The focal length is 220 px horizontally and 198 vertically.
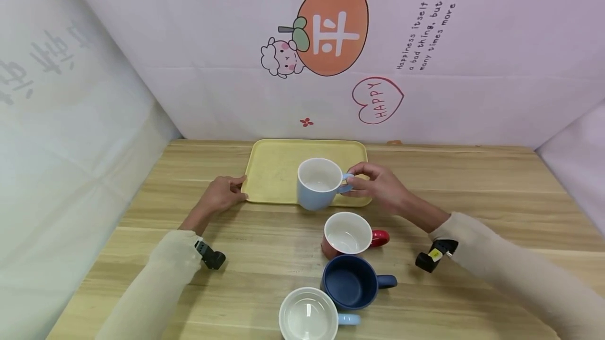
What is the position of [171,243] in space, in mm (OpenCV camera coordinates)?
(-194, 127, 348)

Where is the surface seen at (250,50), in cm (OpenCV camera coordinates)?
(-8.8, -25.3, 42.9)

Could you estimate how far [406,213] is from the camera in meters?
0.379

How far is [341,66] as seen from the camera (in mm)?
440

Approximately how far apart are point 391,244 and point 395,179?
0.161 m

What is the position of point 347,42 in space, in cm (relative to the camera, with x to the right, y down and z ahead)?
(9.1, -25.4, 40.3)

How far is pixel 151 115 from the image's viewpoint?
0.565 meters

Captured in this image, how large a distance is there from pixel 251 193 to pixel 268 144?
0.164m

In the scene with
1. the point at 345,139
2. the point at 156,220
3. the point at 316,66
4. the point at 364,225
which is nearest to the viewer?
the point at 364,225

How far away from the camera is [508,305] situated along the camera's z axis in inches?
14.65

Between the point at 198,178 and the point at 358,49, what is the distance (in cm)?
48.7

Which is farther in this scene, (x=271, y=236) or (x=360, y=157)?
(x=360, y=157)

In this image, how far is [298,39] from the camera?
0.406 metres

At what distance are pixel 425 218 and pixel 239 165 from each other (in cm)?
45.4

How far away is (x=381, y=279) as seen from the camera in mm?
352

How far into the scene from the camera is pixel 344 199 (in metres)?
0.501

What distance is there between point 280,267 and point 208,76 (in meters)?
0.462

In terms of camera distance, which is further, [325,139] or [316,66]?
[325,139]

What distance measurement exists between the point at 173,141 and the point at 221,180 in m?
0.313

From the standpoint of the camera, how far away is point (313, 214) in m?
0.495

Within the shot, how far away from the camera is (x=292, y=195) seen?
1.754 feet

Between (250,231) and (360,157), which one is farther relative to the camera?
(360,157)

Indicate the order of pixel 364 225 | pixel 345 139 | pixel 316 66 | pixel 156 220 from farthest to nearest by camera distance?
1. pixel 345 139
2. pixel 156 220
3. pixel 316 66
4. pixel 364 225
